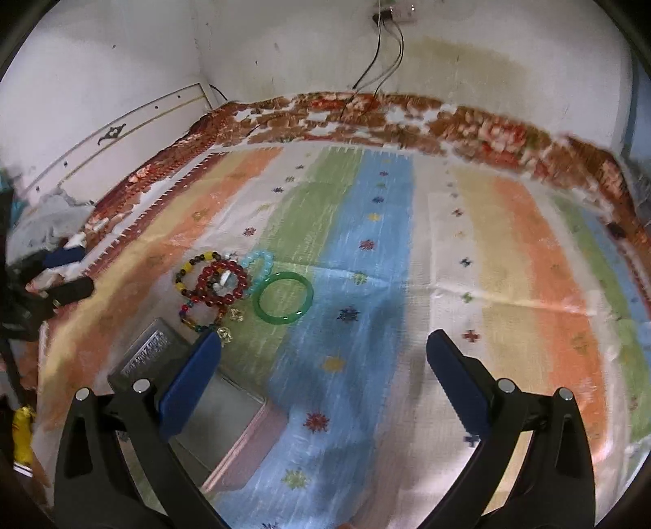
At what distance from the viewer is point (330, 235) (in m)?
0.36

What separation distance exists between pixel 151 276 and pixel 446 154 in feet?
2.36

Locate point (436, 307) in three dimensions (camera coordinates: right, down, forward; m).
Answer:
(0.127, 0.050, 0.263)

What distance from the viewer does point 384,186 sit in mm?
454

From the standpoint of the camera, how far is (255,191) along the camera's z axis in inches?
18.64

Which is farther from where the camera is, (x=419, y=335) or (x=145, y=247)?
(x=145, y=247)

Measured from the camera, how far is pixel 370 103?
80.6 centimetres

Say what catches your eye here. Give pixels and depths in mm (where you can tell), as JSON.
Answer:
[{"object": "green bangle", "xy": [283, 298]}, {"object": "tin", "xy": [222, 415], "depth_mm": 135}]

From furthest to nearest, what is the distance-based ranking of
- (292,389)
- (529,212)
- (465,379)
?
(529,212) > (292,389) > (465,379)

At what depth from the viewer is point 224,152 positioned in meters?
0.68

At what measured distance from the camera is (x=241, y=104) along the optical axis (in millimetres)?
983

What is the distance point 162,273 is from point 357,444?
353 mm

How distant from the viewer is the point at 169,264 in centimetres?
34.4

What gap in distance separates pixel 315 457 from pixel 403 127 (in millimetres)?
851

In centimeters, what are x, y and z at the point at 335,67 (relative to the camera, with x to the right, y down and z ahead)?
(3.9, -81.0, 80.3)

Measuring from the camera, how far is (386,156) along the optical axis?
1.814ft

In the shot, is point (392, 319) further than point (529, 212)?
No

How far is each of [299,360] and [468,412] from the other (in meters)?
0.19
